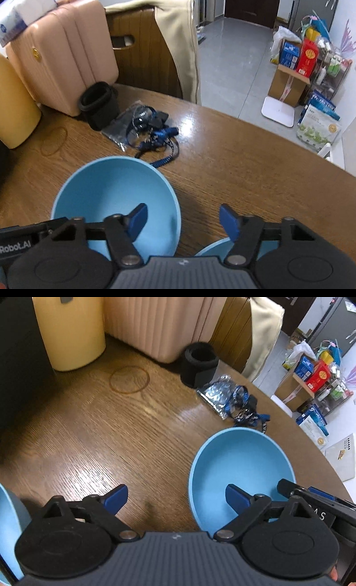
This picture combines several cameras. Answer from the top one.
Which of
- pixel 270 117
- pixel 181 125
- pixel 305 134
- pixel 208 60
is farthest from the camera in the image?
pixel 208 60

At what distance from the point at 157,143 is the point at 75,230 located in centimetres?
21.9

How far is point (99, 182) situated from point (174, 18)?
398 mm

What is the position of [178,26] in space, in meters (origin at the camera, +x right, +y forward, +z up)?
(-0.002, 0.372, 0.289)

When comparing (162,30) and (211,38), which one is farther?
(211,38)

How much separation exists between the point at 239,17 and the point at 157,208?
4.692 metres

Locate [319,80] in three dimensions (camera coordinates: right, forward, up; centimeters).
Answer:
(128.4, 120.4, 64.0)

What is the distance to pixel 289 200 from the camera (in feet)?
0.753

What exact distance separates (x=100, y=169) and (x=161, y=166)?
101 mm

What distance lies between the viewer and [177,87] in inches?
20.04

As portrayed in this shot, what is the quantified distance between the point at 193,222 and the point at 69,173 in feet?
0.756

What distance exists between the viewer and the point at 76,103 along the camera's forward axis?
1.029 ft

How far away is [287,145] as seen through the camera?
0.291 meters

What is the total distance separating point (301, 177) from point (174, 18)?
17.33 inches

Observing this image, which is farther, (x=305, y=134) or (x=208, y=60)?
(x=208, y=60)

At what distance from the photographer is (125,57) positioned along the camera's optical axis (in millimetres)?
507

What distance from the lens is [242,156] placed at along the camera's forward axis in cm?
28.1

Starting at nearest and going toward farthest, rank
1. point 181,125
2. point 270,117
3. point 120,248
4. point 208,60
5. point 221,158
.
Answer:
point 120,248 → point 221,158 → point 181,125 → point 270,117 → point 208,60

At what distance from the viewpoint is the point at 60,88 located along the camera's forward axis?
0.273 meters

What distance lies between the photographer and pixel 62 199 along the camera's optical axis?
17.8cm

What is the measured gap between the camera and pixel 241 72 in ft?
6.068

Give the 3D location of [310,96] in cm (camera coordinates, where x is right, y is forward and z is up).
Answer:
(122.4, 131.6, 49.4)

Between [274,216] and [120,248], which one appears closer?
[120,248]
